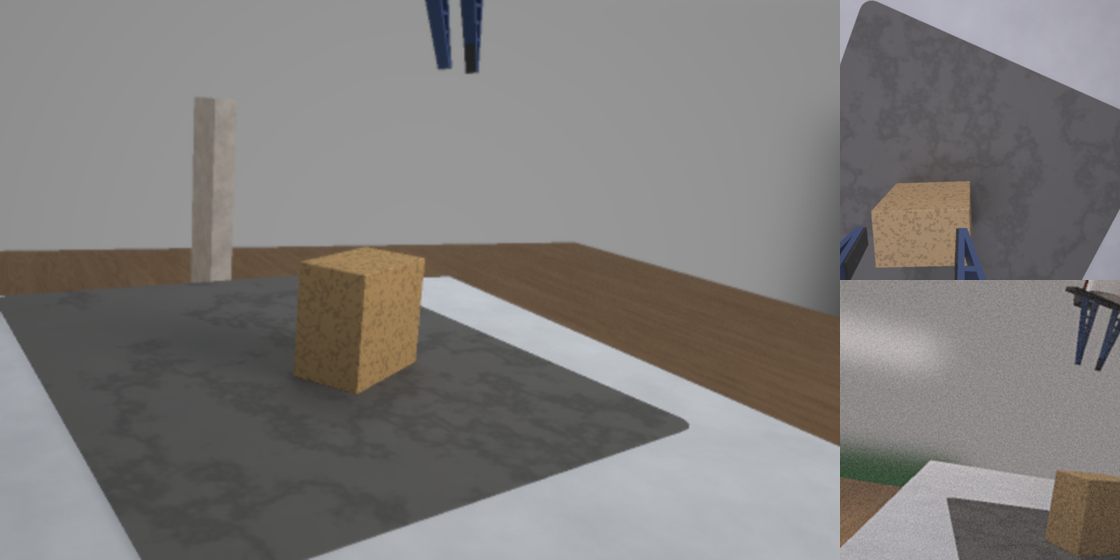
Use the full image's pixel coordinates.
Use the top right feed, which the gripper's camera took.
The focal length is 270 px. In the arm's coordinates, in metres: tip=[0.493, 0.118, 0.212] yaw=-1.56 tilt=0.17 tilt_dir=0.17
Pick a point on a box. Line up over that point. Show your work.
Box: at (920, 224)
Spot straight below the gripper: (952, 144)
Error right in the picture ≈ -0.023 m
Error up in the picture ≈ -0.061 m
Picture right, in the arm's axes = (cos(yaw), sin(yaw)) = (cos(-1.56), sin(-1.56)) = (0.011, -1.000)
Picture up, in the arm's axes = (-sin(yaw), cos(yaw)) = (1.000, 0.011)
Move = error right · picture right + error up · picture up = -0.023 · (0.011, -1.000) + (-0.061) · (1.000, 0.011) = (-0.061, 0.022) m
Target = tip + move = (0.493, 0.118) + (-0.061, 0.022) = (0.432, 0.140) m
Distance to move = √((-0.061)² + 0.022²) = 0.065 m
Lined up already (within 0.02 m)? 0.065 ≥ 0.02, so no
